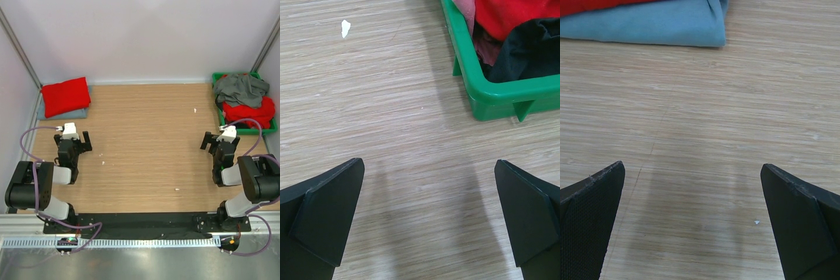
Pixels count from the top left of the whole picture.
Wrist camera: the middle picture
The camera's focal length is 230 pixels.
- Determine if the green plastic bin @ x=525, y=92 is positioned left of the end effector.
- No
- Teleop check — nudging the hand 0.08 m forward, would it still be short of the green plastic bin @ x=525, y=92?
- No
